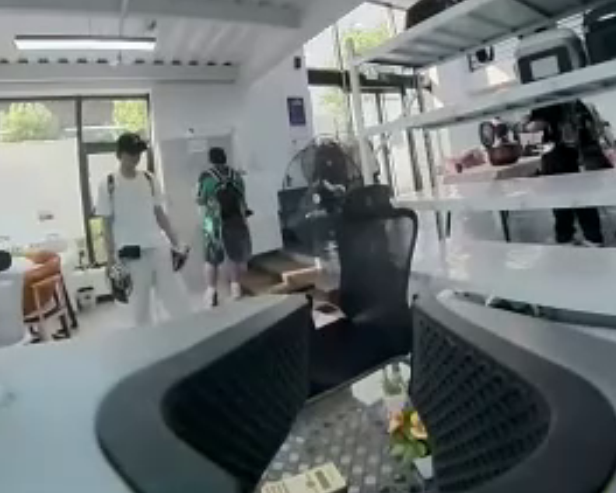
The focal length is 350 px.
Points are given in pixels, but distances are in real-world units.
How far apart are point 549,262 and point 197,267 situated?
3.850 m

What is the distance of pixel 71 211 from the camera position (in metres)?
4.229

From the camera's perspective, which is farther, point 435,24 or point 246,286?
point 246,286

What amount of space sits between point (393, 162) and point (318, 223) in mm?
2817

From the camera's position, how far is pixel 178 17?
2.461m

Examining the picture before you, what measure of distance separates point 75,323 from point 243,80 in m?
3.628

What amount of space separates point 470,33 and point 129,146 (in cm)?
232.8

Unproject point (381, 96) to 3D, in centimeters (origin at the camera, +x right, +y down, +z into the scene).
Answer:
(144.7, -293.6, 644.9)

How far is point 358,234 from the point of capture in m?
1.865

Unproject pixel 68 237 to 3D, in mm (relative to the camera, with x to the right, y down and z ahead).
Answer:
(-3021, 47, 4245)

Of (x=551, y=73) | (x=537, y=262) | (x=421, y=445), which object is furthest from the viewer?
(x=537, y=262)

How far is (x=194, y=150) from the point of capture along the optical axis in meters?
4.280

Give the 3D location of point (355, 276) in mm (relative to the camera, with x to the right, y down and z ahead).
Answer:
(244, 162, 1872)

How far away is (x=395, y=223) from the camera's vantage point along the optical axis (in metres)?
1.677

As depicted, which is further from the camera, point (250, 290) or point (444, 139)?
point (444, 139)

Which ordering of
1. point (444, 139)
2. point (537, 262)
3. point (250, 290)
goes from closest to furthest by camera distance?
point (537, 262) → point (250, 290) → point (444, 139)

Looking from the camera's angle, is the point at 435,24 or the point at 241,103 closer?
the point at 435,24

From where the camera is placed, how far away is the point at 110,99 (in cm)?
423.7

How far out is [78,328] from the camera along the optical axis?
11.503ft

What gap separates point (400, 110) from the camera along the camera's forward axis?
6.772 metres

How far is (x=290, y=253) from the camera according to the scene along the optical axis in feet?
15.590

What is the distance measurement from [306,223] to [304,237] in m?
0.197

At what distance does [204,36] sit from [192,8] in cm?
106.9
